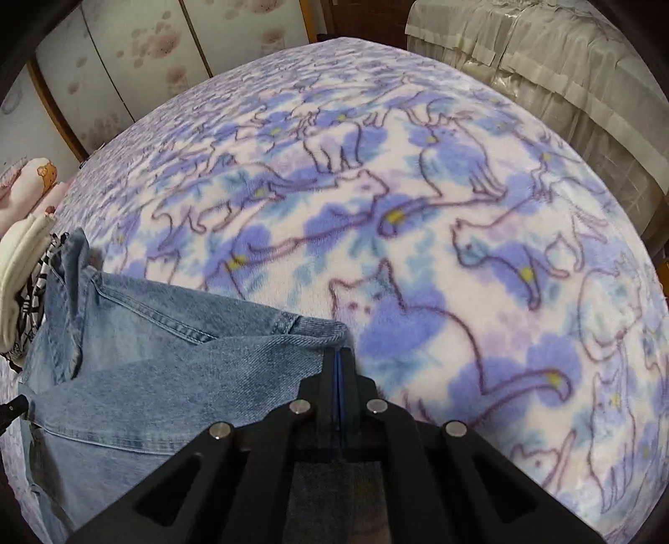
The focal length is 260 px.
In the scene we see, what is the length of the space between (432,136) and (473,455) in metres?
0.23

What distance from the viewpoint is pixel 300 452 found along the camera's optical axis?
64 mm

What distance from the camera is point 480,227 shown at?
0.14m

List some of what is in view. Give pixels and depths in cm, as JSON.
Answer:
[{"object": "bed", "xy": [418, 209], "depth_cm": 15.6}]

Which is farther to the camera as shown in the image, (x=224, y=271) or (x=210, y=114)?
(x=210, y=114)

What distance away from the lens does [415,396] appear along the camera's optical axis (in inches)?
4.20

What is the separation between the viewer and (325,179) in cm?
18.5

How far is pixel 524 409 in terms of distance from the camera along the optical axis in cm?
9.0

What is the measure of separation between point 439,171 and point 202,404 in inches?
8.61

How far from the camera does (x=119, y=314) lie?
0.16m

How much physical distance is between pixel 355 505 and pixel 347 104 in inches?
14.12

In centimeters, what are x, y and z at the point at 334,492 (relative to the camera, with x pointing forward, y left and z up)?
(8.8, 0.0, -9.1)

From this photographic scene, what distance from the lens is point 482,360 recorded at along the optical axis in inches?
4.19

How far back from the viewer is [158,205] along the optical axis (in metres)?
0.22

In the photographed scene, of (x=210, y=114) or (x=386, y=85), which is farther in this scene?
(x=210, y=114)

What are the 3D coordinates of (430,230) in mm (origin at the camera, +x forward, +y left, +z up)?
(146, -58, 35)

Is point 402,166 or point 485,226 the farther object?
point 402,166

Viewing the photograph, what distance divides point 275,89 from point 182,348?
0.45 meters
